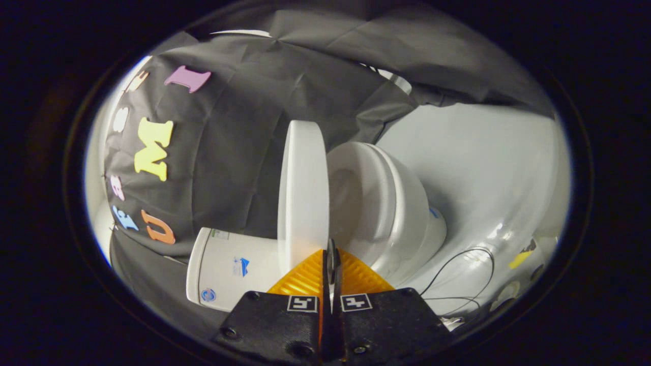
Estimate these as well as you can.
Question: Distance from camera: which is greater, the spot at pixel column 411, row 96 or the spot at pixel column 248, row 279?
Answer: the spot at pixel column 411, row 96

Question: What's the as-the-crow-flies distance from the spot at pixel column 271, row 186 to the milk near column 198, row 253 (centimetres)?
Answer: I can't see the milk here.

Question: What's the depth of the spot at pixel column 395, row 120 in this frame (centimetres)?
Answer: 92.5 centimeters

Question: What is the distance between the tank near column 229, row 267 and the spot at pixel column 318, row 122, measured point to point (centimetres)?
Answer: 94.5 centimeters

